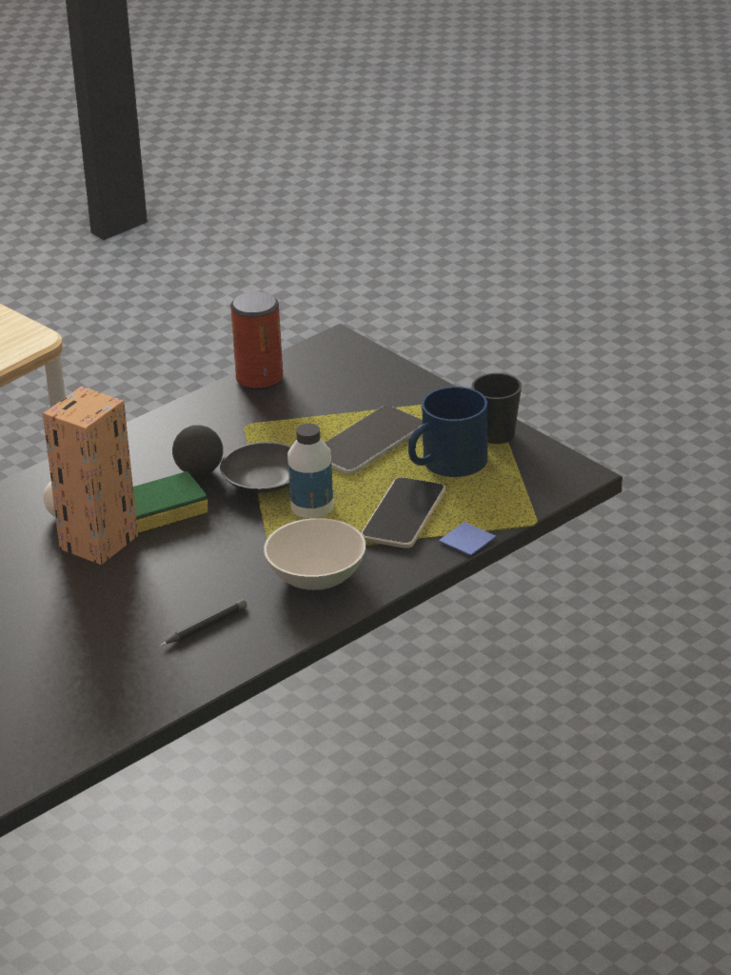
Prompt: Check: the sponge near (168, 501) nearer than 6 metres to camera? Reply YES or NO.
Response: YES

Prompt: Tell me how far it is between pixel (62, 483) and pixel (402, 347). Give it in metres. Number only.
Response: 1.96

Prompt: Given pixel (100, 385) and the mug near (452, 432), return the one farther from the camera.
Response: pixel (100, 385)

Prompt: What is the distance between the bottle near (310, 473) and the sponge near (168, 501), measured point to point? Give it in metres. Number only.
Response: 0.19

Prompt: Tell me the distance from the viewpoint to the bowl near (257, 467). Give it in metres. Number only.
Response: 3.25

Prompt: What distance is the bottle near (310, 473) from the camera at? Give it in metres. Number only.
Response: 3.12

Prompt: How far is the bowl near (257, 467) away from the mug near (452, 432)? Give it in metres. Number only.
Response: 0.27

Prompt: distance camera pixel (424, 29)
Give it in metres. Number only.
Response: 6.26

